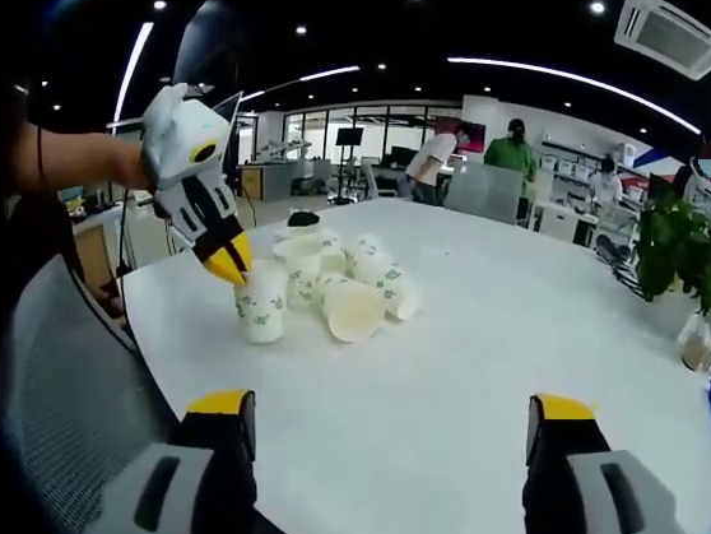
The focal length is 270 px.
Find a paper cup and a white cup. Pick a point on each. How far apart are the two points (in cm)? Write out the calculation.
Paper cup: at (353, 309), depth ≈ 30.5 cm
White cup: at (300, 252), depth ≈ 35.4 cm
Offset in the image plane ≈ 10.6 cm
Depth offset = 35.4 - 30.5 = 4.9 cm
Straight-line distance = sqrt(offset in the image plane^2 + depth offset^2) = sqrt(10.6^2 + 4.9^2) = 11.7 cm
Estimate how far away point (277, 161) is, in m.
4.674
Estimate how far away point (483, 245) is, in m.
0.747
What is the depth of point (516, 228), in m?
1.050
